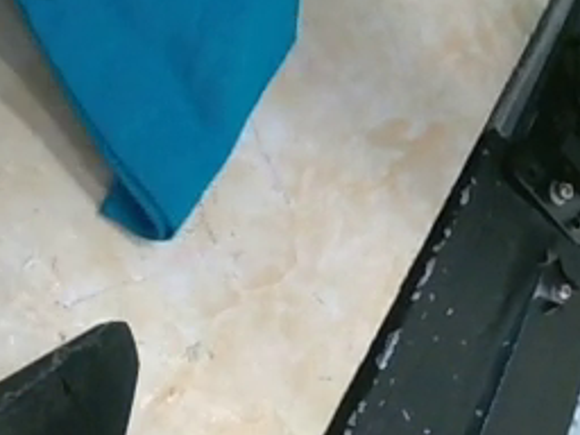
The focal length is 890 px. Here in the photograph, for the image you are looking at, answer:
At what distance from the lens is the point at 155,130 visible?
12.85 inches

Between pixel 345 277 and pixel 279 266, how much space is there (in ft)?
0.111

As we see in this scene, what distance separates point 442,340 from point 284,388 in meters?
0.089

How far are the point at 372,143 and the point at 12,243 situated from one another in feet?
0.561

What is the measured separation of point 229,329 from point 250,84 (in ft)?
0.321

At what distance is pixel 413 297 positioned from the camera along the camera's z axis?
1.308 feet

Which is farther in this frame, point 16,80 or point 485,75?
point 485,75

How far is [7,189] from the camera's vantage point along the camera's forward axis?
12.01 inches

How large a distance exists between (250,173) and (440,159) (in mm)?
112

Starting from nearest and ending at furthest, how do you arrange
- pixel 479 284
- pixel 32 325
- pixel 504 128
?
pixel 32 325 < pixel 479 284 < pixel 504 128

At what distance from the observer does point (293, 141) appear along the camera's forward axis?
0.379m

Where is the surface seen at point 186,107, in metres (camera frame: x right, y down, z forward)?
(-0.037, -0.041, 0.336)

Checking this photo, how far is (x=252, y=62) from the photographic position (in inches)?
14.19

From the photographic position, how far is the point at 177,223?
0.331 meters

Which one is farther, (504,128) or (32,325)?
(504,128)

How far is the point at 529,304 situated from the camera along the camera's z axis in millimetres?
436

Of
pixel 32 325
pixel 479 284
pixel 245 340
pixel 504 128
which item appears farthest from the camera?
pixel 504 128

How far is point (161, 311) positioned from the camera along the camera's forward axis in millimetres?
327

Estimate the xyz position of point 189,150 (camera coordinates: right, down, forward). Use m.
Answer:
(-0.037, -0.025, 0.336)

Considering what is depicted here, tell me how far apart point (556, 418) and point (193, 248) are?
20.9cm

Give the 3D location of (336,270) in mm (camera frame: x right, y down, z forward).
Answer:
(20, 23, 377)

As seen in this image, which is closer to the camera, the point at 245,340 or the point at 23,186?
the point at 23,186

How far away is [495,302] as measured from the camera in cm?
42.6
